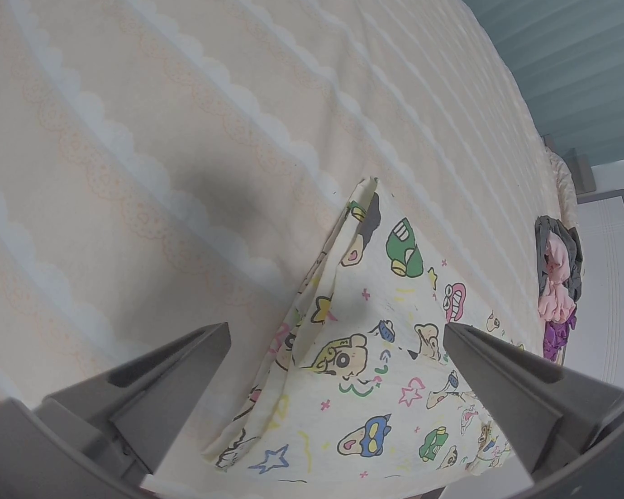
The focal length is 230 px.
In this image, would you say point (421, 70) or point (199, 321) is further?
point (421, 70)

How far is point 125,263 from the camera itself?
0.345 feet

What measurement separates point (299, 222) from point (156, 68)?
138mm

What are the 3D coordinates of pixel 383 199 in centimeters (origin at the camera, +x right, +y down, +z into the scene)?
(5.4, -3.7, 16.9)

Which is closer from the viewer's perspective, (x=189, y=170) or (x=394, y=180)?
(x=189, y=170)

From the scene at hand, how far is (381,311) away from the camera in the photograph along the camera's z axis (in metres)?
0.161

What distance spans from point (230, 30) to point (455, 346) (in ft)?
0.786

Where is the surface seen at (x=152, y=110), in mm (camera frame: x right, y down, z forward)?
(-96, -77, 108)

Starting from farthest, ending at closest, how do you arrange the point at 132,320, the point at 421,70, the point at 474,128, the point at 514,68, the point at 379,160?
the point at 514,68 → the point at 474,128 → the point at 421,70 → the point at 379,160 → the point at 132,320

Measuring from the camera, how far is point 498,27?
640mm

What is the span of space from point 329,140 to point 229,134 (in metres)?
0.075

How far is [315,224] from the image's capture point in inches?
6.22

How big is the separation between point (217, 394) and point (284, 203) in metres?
0.122

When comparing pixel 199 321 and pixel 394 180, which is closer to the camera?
pixel 199 321

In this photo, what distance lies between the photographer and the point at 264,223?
14.1 centimetres

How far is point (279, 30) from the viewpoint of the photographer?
0.479ft

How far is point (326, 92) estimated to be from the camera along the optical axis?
0.544ft

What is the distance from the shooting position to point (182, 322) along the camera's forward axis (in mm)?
117

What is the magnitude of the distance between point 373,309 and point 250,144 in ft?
0.442

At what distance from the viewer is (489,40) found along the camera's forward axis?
1.843 ft

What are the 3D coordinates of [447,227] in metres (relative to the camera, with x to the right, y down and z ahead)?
(0.152, -0.021, 0.238)

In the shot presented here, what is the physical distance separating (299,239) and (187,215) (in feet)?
0.226

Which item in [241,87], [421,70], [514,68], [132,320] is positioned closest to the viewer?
[132,320]
